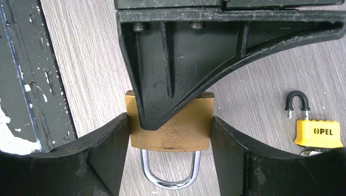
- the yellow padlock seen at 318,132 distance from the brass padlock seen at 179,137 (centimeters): 20.7
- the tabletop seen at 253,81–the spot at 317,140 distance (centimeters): 11.1
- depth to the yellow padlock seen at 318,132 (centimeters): 23.0
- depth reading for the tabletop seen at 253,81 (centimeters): 26.0
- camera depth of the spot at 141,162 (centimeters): 16.4
